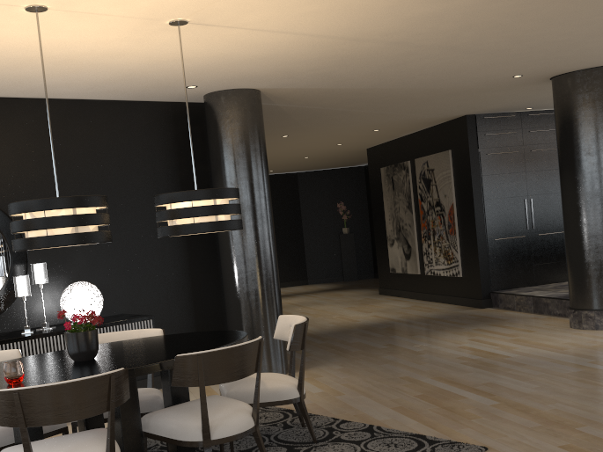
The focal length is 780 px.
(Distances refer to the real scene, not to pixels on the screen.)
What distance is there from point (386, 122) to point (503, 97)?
185cm

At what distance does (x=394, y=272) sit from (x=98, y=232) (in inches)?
392

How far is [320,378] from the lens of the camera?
7051mm

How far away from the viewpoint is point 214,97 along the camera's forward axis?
7.32 m

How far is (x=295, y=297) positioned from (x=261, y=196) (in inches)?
333

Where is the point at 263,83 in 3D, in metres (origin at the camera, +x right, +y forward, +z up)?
(-0.35, 7.16, 1.30)

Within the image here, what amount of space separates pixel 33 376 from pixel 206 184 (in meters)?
4.07

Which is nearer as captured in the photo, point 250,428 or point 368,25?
point 250,428

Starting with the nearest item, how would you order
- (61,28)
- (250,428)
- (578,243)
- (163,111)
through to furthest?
(250,428) → (61,28) → (163,111) → (578,243)

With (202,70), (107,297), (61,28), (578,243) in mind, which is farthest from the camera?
(578,243)

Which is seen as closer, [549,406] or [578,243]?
[549,406]

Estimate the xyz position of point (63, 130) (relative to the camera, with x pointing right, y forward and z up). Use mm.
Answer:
(-2098, 6884, 840)

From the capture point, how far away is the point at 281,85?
290 inches

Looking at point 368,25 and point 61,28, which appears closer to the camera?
point 61,28

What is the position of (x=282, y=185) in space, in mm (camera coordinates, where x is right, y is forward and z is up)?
(-467, 18720, 953)

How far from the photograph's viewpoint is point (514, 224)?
11141 millimetres

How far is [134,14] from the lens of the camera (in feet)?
15.2

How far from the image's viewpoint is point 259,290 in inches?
287

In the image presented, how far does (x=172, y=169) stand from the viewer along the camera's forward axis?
24.8 feet

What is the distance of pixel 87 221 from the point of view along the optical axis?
4138 mm

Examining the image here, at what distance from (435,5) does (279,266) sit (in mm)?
13786

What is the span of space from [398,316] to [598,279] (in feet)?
11.2

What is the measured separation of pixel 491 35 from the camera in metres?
6.18
